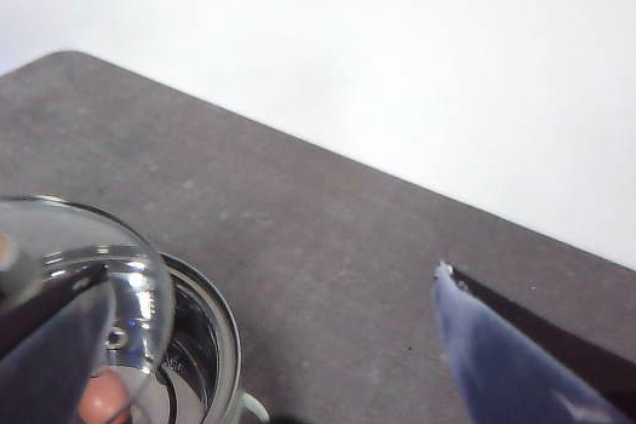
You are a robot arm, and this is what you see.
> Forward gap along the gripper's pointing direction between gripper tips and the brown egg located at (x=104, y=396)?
24.2 centimeters.
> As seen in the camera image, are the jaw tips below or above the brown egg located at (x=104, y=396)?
Above.
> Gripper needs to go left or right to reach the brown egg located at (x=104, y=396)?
Left.
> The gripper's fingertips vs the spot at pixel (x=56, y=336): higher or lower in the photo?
Higher.
